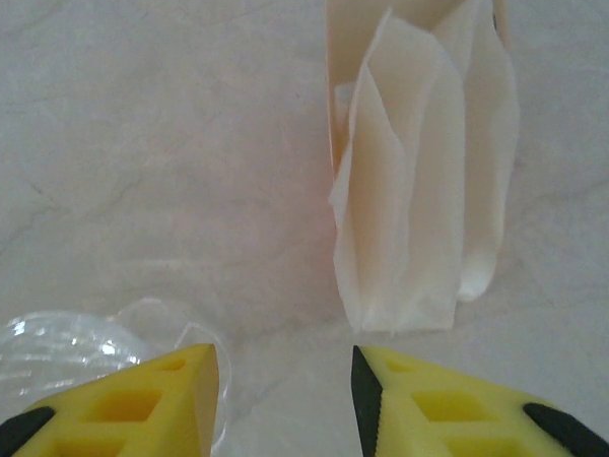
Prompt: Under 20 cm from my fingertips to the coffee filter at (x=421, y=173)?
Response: yes

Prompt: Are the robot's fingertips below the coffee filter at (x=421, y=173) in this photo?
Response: yes

